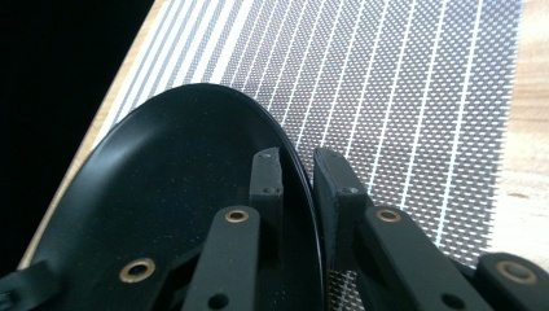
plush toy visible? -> no
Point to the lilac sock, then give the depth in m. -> lilac sock not found
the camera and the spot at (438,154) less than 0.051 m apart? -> no
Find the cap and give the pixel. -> not in the image
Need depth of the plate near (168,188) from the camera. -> 0.173 m
